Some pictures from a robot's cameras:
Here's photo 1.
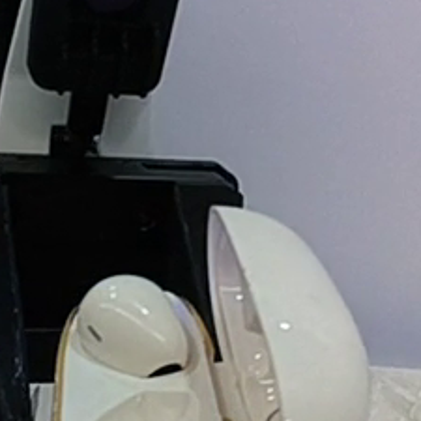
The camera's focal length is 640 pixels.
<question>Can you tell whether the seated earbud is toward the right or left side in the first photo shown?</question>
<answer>Left</answer>
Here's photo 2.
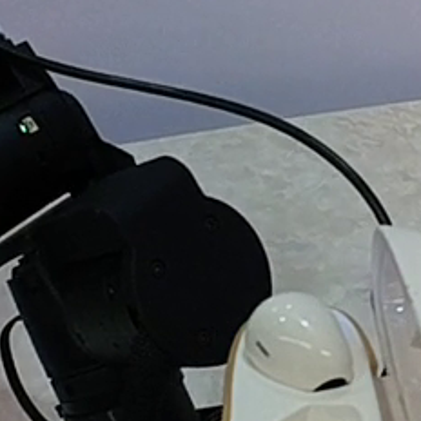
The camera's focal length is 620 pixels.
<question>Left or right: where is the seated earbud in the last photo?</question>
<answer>Right</answer>
